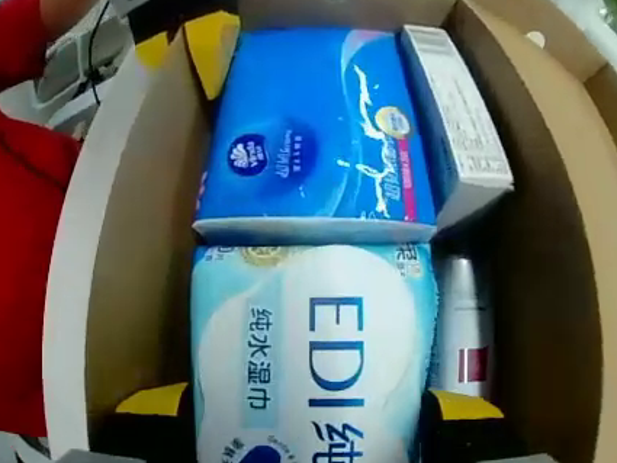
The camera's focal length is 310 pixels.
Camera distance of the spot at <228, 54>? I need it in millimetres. about 140 millimeters
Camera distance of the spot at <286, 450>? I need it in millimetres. about 77 millimeters
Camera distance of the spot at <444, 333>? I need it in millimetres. about 122 millimeters
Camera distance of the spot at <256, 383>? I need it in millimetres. about 86 millimeters
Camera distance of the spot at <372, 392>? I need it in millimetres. about 84 millimeters
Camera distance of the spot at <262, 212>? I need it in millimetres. about 112 millimeters
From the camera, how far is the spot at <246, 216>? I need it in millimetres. about 112 millimeters
